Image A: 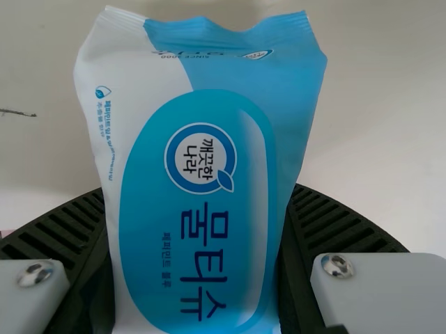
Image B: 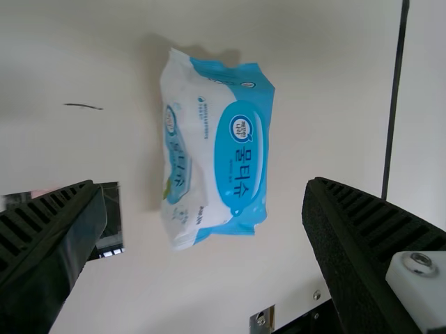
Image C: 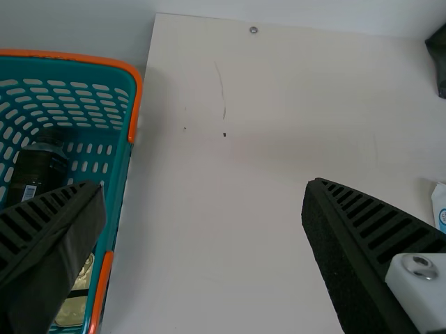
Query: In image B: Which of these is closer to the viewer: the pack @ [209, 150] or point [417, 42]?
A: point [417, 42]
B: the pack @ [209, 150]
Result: B
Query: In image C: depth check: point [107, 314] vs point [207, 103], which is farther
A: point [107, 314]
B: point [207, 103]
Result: B
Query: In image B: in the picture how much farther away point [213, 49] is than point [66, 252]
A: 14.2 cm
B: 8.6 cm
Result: A
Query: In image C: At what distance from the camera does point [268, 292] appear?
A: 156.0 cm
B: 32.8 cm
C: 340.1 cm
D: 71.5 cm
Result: B
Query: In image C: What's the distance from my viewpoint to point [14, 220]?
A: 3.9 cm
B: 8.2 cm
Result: B
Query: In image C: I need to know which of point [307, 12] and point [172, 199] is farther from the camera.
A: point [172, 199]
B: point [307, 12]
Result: B
